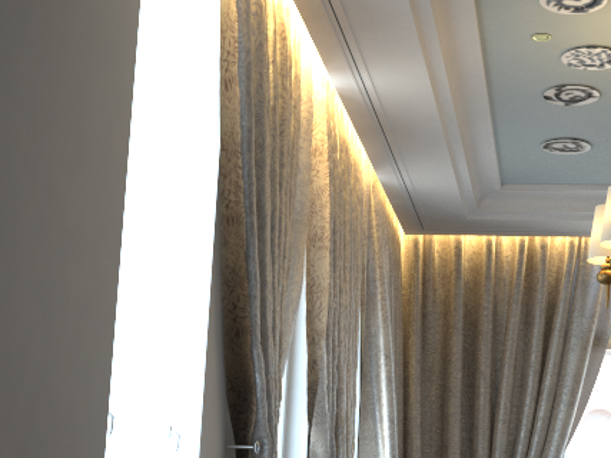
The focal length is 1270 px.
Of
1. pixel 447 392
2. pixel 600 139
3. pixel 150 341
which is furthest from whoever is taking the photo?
pixel 447 392

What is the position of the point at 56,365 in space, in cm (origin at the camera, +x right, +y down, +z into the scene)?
(-90, 50, 465)

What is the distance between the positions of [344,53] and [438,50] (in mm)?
614

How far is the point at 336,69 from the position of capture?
28.3ft

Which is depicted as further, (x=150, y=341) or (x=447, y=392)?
(x=447, y=392)

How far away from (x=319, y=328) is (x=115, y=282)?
3.91m

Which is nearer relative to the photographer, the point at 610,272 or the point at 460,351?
the point at 610,272

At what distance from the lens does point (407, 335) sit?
42.1 feet

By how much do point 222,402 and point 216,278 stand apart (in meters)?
0.69

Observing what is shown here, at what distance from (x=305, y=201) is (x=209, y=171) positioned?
1.63 meters

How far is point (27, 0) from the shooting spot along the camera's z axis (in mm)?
4435

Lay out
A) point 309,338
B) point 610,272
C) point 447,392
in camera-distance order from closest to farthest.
point 610,272, point 309,338, point 447,392

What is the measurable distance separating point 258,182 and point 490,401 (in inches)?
243

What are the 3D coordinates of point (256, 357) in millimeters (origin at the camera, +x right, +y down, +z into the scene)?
(-262, 694, 6870)

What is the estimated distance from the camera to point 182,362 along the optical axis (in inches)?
259

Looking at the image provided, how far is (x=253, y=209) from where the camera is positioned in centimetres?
685

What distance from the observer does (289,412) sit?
9299mm

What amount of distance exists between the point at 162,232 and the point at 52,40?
225cm

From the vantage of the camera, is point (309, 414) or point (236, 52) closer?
point (236, 52)

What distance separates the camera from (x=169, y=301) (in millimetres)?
6679

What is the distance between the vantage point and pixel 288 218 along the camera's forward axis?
25.2 feet

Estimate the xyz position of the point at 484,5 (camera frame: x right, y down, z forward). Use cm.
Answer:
(113, -141, 809)

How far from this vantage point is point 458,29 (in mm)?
8349
